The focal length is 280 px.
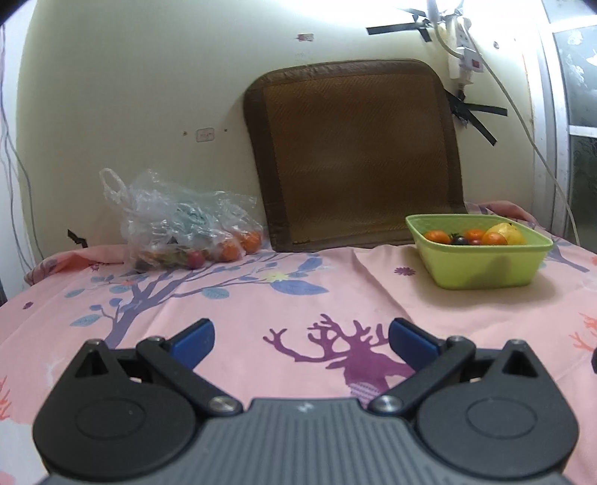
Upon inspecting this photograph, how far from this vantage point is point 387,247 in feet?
1.281

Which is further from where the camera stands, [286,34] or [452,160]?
[452,160]

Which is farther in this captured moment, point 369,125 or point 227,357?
point 369,125

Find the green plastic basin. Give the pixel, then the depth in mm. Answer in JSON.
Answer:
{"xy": [481, 267], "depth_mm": 239}

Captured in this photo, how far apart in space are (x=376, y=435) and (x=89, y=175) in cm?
63.7

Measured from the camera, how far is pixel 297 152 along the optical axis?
44.4cm

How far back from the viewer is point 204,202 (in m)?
0.445

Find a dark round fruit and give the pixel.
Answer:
(460, 240)

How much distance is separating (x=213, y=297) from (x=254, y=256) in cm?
14.4

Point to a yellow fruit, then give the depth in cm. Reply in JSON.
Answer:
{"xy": [509, 231], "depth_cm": 25.7}

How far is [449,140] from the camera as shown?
17.47 inches

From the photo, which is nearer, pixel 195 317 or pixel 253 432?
pixel 253 432

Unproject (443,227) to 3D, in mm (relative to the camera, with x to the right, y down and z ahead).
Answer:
(207, -43, 378)

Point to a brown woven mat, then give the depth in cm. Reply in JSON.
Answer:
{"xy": [355, 149], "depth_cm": 44.3}

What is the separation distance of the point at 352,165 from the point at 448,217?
18.3 centimetres

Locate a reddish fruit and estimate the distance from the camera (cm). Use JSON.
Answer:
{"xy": [194, 257], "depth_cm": 39.5}

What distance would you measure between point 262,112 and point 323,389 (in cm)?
42.3

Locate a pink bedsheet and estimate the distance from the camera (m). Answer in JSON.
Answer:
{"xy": [335, 298], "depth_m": 0.275}

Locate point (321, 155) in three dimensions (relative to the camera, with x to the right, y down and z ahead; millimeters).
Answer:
(27, -169, 446)

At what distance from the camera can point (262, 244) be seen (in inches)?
18.72

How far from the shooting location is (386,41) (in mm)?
389

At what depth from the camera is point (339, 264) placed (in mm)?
359

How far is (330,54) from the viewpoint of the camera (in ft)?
1.304
